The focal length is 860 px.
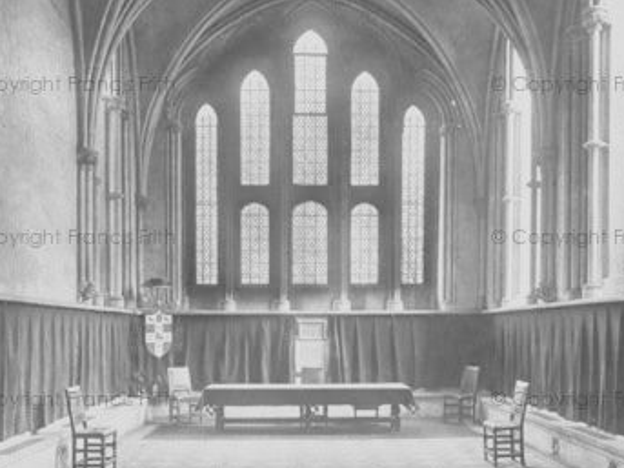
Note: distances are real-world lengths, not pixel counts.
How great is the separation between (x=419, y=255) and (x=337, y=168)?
311 centimetres

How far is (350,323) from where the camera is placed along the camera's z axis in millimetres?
21430

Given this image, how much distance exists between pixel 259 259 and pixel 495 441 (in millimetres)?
11477

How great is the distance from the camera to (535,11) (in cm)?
1517

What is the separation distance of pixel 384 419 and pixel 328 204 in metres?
7.12

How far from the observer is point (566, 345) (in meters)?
13.6

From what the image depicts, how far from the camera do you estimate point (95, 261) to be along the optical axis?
16.3 m

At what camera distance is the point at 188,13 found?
20315 mm

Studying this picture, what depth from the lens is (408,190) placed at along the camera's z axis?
73.6 feet

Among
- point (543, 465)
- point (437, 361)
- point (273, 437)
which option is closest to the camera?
point (543, 465)

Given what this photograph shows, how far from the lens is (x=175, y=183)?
2206cm

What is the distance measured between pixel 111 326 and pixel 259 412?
4184 mm

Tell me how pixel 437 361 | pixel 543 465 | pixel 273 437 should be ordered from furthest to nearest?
pixel 437 361
pixel 273 437
pixel 543 465

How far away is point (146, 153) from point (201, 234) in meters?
2.60

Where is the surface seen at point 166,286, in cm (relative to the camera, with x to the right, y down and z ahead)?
(-340, 124, 2047)

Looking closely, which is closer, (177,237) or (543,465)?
(543,465)

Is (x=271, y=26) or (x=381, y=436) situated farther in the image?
(x=271, y=26)

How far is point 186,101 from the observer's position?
22.3m

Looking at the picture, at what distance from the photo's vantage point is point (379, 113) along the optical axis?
877 inches

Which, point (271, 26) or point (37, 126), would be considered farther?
point (271, 26)

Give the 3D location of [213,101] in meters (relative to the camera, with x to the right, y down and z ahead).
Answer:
(-2.51, -3.41, 22.39)

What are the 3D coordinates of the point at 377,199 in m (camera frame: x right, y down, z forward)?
(1.70, -0.89, 22.30)

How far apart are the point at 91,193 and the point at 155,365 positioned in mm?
5806
